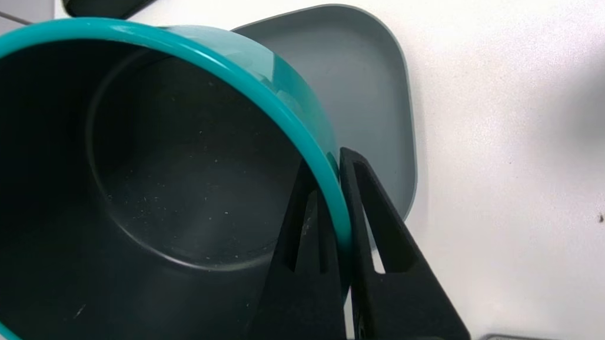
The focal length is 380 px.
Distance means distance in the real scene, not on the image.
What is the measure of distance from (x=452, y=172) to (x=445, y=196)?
0.013 meters

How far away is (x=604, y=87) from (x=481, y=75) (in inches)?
2.05

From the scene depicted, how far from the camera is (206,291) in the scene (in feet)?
0.381

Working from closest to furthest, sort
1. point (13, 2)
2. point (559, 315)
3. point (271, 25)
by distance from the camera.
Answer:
1. point (559, 315)
2. point (271, 25)
3. point (13, 2)

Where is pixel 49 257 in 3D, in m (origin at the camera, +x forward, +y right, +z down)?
(0.099, -0.067, 0.023)

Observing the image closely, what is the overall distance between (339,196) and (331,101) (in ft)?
0.531

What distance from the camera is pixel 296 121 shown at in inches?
2.48

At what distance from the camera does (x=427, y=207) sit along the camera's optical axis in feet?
0.667

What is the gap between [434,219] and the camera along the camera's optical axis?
0.662 feet

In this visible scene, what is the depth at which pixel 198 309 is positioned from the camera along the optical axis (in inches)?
4.36

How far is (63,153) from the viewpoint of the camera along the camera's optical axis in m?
0.105

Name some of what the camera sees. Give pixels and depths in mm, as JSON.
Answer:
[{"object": "dish", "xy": [356, 74], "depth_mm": 216}, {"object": "teal saucepan", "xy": [132, 192], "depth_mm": 117}]

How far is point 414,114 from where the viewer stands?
207 mm

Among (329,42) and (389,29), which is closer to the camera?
(389,29)

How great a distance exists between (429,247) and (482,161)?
0.052m

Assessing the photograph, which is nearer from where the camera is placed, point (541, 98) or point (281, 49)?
point (541, 98)

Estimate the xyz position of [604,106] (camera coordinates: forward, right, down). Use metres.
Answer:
(0.172, 0.138, -0.029)

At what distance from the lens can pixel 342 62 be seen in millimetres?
219
